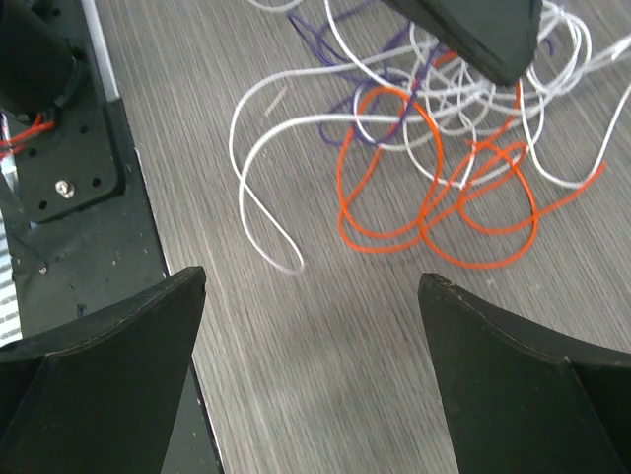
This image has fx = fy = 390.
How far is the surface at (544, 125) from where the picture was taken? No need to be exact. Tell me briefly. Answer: Roughly 22 cm.
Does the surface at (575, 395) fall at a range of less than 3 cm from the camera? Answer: No
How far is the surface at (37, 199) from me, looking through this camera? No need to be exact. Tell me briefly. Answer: 25 cm or so.
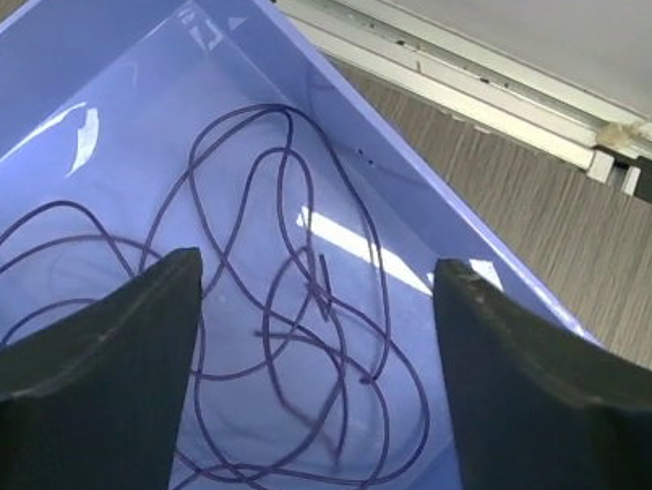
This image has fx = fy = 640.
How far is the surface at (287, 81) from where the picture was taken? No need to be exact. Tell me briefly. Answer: Roughly 25 cm.
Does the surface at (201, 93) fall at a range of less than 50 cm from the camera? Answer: Yes
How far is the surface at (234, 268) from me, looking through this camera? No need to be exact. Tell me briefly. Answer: 27 cm or so.
